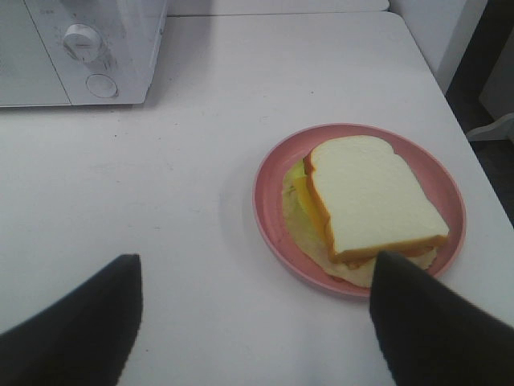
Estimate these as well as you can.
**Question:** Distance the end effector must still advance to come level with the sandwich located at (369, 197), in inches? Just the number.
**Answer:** 9.3

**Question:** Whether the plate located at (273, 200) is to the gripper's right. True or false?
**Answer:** true

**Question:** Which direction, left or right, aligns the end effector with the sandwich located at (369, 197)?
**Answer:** right

